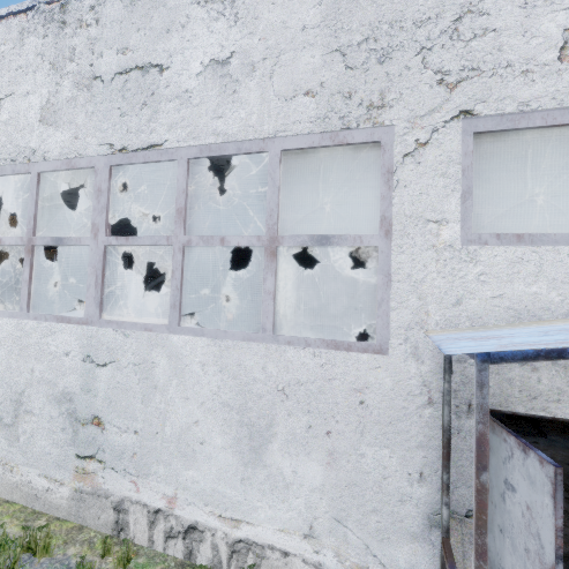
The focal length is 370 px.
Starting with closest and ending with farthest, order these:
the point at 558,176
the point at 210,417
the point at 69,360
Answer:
the point at 210,417 → the point at 69,360 → the point at 558,176

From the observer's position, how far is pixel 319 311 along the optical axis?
22.6 m

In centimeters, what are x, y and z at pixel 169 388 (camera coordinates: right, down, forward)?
(-151, 133, 472)

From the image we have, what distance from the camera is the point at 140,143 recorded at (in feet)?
16.2

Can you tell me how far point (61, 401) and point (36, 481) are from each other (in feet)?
4.16

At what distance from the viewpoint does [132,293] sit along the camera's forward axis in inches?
740

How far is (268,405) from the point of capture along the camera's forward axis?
437cm

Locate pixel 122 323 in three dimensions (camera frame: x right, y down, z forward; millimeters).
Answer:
(-2255, 540, 4972)

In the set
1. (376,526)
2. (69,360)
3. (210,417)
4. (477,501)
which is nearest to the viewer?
(477,501)

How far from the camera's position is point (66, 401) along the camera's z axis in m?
5.15

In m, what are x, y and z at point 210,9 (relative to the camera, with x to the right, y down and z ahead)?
(-1.00, -3.69, 4.70)

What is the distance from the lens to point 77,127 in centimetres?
525

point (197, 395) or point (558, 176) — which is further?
point (558, 176)

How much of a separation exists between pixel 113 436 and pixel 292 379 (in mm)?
2667

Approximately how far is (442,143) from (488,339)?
7.19ft

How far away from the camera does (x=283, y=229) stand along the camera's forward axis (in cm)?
2223

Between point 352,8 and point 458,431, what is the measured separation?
186 inches

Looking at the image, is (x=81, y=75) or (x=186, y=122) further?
(x=81, y=75)

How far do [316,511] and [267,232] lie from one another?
316cm

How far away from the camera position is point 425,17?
4.01 m

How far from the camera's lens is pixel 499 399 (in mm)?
3781

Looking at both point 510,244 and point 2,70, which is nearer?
point 510,244

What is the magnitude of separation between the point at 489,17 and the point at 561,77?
37.1 inches
